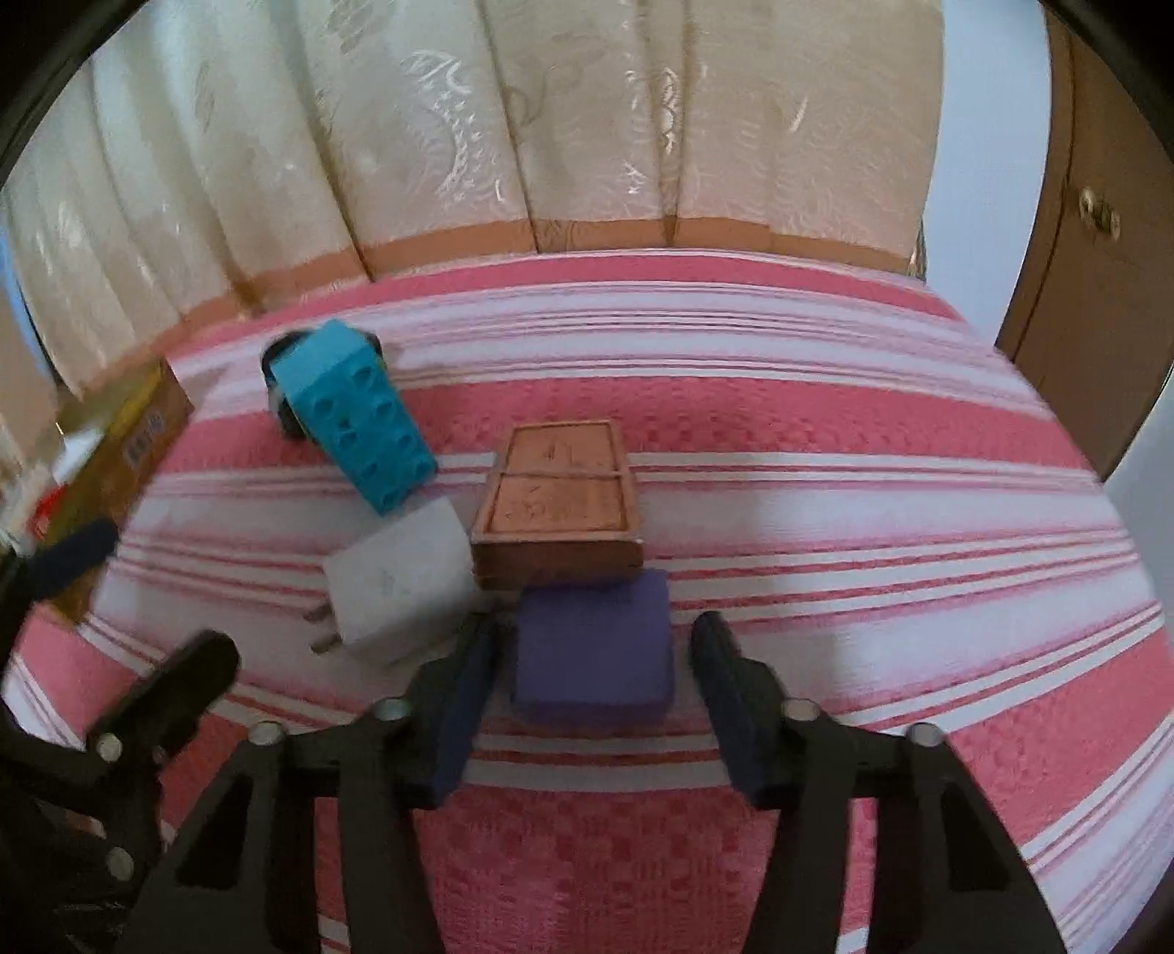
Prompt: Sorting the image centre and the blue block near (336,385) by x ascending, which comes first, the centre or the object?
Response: The object

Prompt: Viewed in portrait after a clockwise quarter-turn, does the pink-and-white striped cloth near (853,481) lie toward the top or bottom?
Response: Bottom

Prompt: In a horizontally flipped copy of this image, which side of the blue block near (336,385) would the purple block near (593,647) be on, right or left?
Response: Left

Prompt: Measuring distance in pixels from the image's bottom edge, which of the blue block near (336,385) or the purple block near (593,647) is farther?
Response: The blue block

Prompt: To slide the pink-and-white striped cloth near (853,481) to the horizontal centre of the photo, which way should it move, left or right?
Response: Left

